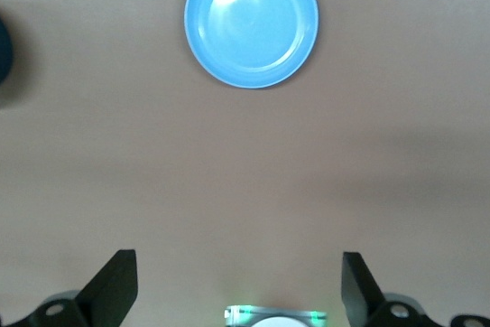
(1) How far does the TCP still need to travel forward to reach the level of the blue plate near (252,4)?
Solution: ~15.5 inches
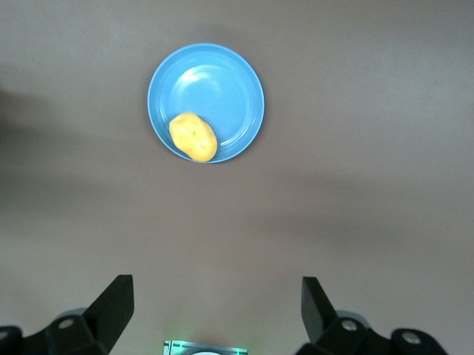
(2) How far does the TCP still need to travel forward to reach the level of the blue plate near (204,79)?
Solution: ~14.0 inches
